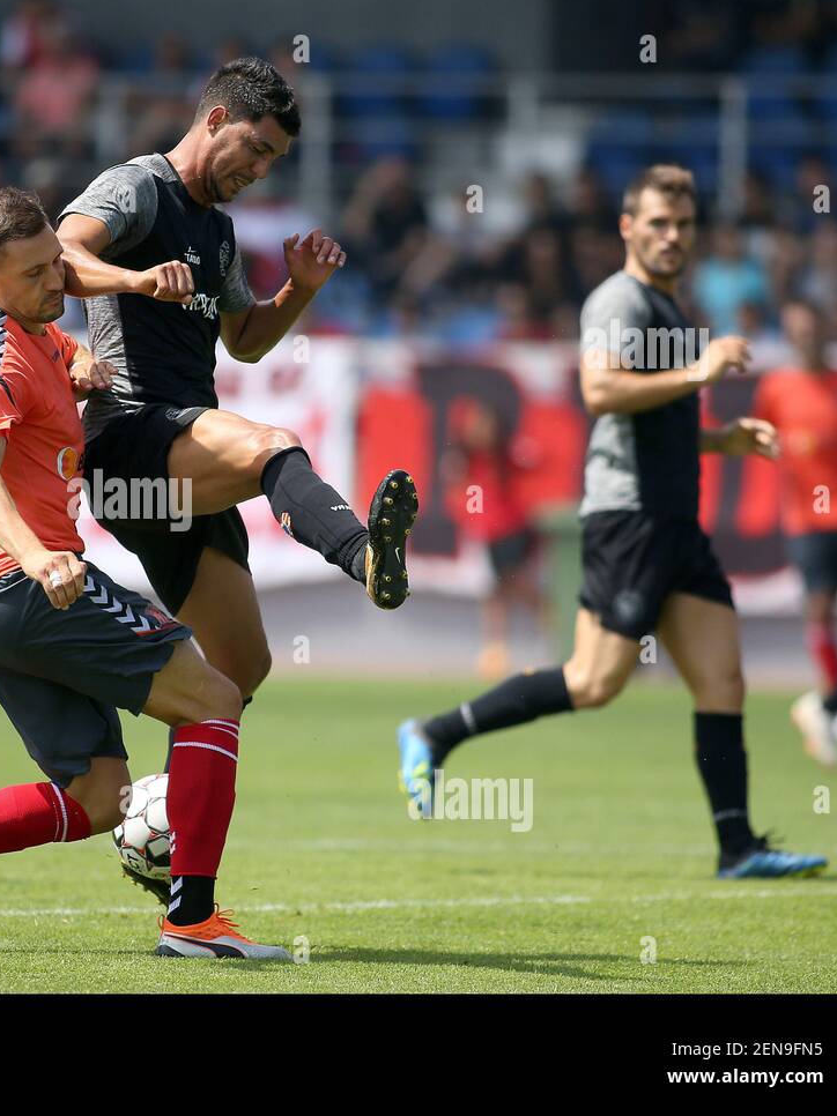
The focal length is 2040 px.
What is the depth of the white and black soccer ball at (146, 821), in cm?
646.9
